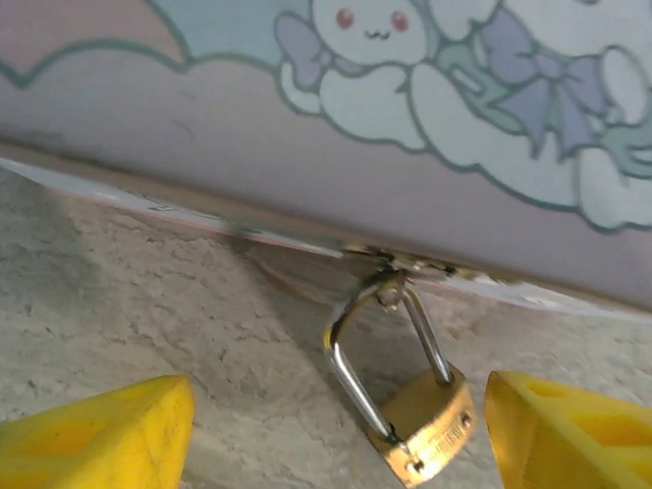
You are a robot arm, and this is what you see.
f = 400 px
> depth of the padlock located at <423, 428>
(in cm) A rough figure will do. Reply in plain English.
The estimated depth of the padlock located at <423, 428> from the camera is 10 cm.
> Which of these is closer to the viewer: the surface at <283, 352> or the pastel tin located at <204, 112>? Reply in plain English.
Weighing the surface at <283, 352> against the pastel tin located at <204, 112> for camera distance, the nearer is the pastel tin located at <204, 112>.
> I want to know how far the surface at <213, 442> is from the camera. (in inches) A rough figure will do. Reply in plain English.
The estimated depth of the surface at <213, 442> from the camera is 4 in.
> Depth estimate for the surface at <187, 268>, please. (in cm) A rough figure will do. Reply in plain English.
The z-distance from the camera to the surface at <187, 268> is 11 cm.
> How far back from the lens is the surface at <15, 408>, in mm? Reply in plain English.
The estimated depth of the surface at <15, 408> from the camera is 94 mm.
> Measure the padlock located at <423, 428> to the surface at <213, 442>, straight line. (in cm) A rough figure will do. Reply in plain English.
Taking depth into account, the padlock located at <423, 428> and the surface at <213, 442> are 6 cm apart.
